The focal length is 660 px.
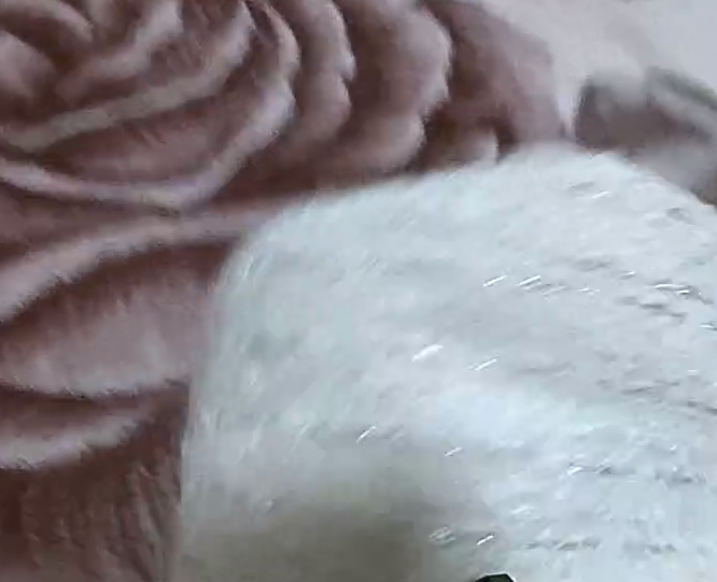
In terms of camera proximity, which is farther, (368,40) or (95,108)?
(368,40)

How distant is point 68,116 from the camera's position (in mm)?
293

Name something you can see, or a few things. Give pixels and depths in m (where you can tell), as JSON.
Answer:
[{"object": "fuzzy white garment", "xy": [558, 430]}, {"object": "rose-patterned blanket", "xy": [9, 108], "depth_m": 0.287}, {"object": "rose-print blanket", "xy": [9, 172], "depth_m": 0.272}]

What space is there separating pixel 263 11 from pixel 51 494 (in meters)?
0.282

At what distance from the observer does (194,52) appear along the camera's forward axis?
1.084ft

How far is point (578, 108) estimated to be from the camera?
0.389 metres

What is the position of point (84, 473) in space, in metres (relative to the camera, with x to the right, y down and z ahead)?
(-0.100, 0.067, 0.225)

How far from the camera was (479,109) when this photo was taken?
363mm

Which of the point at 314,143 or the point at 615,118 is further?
the point at 615,118

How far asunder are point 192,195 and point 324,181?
0.205 ft

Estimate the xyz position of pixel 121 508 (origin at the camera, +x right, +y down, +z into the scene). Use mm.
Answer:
(-85, 80, 223)

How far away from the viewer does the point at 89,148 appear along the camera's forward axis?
0.288 meters

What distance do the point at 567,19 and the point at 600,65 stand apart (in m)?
0.041

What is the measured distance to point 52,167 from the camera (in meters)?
0.279

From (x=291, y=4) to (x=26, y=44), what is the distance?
151 mm

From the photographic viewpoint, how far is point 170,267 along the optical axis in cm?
27.2

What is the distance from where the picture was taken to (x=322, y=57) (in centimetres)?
35.0

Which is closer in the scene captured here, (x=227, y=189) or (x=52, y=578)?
(x=52, y=578)
